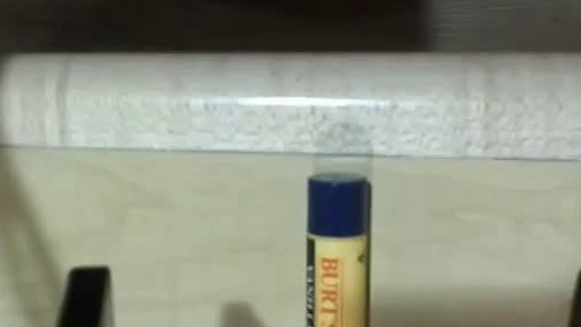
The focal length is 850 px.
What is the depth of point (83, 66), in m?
0.25
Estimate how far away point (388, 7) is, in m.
0.94
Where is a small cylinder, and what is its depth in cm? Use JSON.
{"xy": [339, 191], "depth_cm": 22.9}
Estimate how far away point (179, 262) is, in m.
0.25
